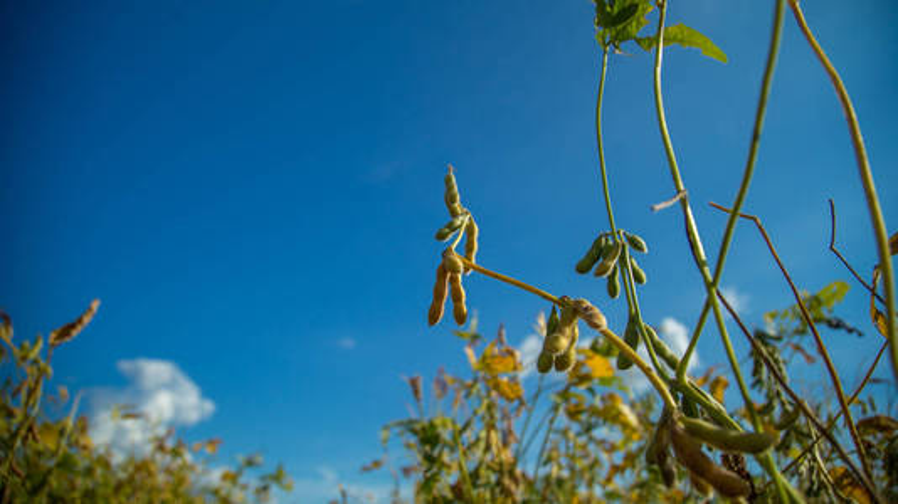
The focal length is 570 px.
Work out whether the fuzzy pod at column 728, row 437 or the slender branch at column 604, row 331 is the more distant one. slender branch
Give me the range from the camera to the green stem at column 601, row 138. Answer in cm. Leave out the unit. 38.4
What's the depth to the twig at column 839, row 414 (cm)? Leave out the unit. 40.0
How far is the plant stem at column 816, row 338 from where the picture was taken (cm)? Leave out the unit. 33.7
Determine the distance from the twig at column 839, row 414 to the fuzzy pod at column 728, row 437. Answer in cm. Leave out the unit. 22.3
